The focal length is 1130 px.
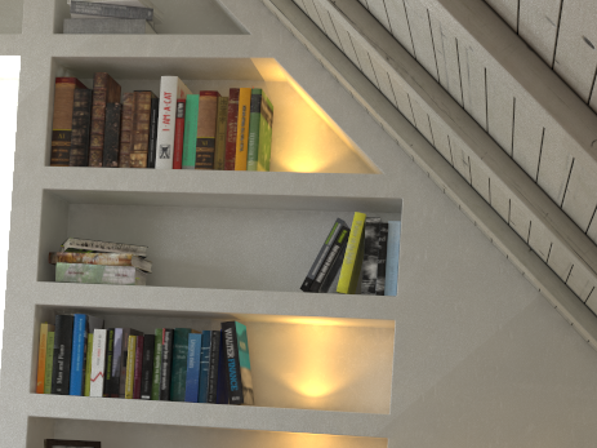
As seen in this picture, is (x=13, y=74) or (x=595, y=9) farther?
(x=13, y=74)

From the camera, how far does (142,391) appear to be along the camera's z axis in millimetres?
3210

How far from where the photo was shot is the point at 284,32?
10.8 feet

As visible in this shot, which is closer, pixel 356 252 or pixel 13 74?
pixel 356 252

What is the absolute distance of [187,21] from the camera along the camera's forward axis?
3568mm

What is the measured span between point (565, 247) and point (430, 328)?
112 cm

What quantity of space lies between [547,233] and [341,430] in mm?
1215

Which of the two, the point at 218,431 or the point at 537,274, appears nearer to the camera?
the point at 537,274

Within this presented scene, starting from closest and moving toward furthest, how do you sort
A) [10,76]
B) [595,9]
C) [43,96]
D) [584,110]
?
[595,9]
[584,110]
[43,96]
[10,76]

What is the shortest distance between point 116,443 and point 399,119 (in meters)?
1.36

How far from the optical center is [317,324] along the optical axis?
131 inches

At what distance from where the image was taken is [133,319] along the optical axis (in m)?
3.42

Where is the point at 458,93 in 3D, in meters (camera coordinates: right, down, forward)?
(0.27, -0.22, 1.99)

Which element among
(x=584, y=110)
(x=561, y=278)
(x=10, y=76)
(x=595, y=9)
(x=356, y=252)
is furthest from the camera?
(x=10, y=76)

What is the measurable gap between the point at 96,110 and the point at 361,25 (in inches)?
57.3

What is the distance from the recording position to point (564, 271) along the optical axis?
244 cm

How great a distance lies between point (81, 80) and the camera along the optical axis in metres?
3.59

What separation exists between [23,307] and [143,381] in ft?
1.34

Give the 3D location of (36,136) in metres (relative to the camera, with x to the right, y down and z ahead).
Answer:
(-0.75, -0.25, 3.37)

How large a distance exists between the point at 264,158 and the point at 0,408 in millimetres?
1050

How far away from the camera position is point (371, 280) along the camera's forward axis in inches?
124

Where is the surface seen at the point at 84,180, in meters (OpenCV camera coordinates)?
(-0.61, -0.12, 3.32)

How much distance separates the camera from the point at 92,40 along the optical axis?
133 inches
